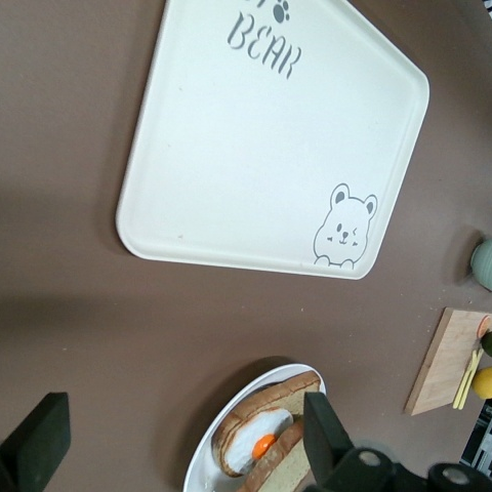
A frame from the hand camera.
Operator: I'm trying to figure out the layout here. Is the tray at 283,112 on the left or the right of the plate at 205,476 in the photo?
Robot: Right.
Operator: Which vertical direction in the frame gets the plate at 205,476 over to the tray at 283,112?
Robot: Up.
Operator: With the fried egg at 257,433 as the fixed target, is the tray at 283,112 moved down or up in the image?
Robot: Down.
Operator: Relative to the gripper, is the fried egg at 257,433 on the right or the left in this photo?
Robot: Right.
